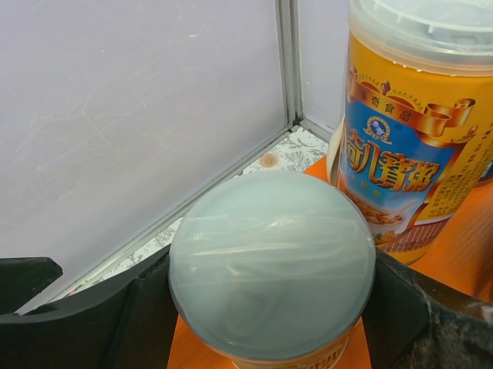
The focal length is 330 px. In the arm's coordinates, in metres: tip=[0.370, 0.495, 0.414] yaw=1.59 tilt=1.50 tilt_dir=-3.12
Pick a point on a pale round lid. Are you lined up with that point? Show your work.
Pale round lid: at (273, 251)
Going straight down, the gripper lands at: (270, 246)
Offset right in the picture: about 0.005 m
Offset up in the picture: about -0.019 m
Picture right, in the arm's axes = (cos(yaw), sin(yaw)) = (cos(1.59), sin(1.59)) = (-0.019, 1.000)
Picture up, in the arm's axes = (-sin(yaw), cos(yaw)) = (-1.000, -0.019)
Move = offset right * picture right + offset up * picture up = 0.005 * (-0.019, 1.000) + (-0.019) * (-1.000, -0.019) = (0.019, 0.005) m
Goal = tip + move = (0.370, 0.495) + (0.019, 0.005) = (0.389, 0.500) m
Distance to move = sqrt(0.019^2 + 0.005^2) = 0.01965 m
Lined up (within 0.02 m)? 0.01965 < 0.02, so yes
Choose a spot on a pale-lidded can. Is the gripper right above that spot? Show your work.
Pale-lidded can: at (442, 80)
Going straight down, the gripper lands at: (270, 246)
Offset right in the picture: about 0.056 m
Offset up in the picture: about 0.011 m
Picture right, in the arm's axes = (cos(yaw), sin(yaw)) = (cos(1.59), sin(1.59)) = (-0.019, 1.000)
Picture up, in the arm's axes = (-sin(yaw), cos(yaw)) = (-1.000, -0.019)
Move = offset right * picture right + offset up * picture up = 0.056 * (-0.019, 1.000) + 0.011 * (-1.000, -0.019) = (-0.012, 0.056) m
Goal = tip + move = (0.370, 0.495) + (-0.012, 0.056) = (0.358, 0.551) m
Distance to move = sqrt((-0.012)^2 + 0.056^2) = 0.057 m
Lined up (within 0.02 m)? 0.057 >= 0.02, so no
